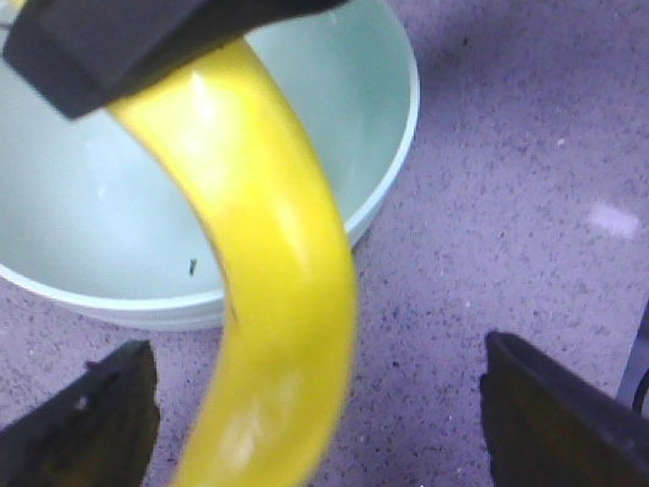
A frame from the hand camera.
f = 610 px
1. Next, the distance between the spot at pixel [120, 229] and the spot at pixel [276, 259]. Use millimetres. Roughly is fine. Digits only.
206
2. How long would a straight line from the spot at pixel [358, 247] to the spot at pixel [281, 99] be in millimetres? Roughly is fine. Digits only.
200
3. Please identify which of the spot at pixel [270, 321] and the spot at pixel [120, 229] is nearest the camera.
spot at pixel [270, 321]
